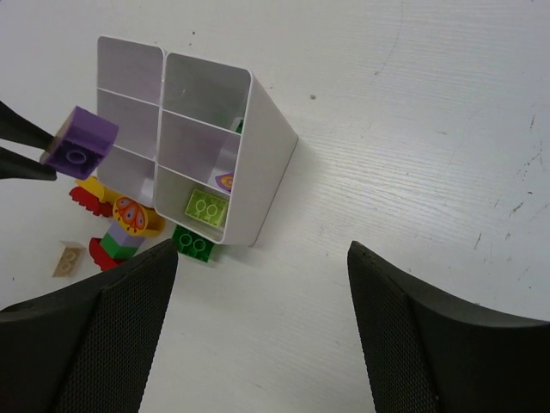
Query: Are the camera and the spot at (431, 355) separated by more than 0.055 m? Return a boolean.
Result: True
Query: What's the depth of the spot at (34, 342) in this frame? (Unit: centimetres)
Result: 6.1 cm.
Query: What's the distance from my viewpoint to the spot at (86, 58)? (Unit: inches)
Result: 21.4 in.
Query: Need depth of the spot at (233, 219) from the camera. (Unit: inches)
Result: 12.5 in.
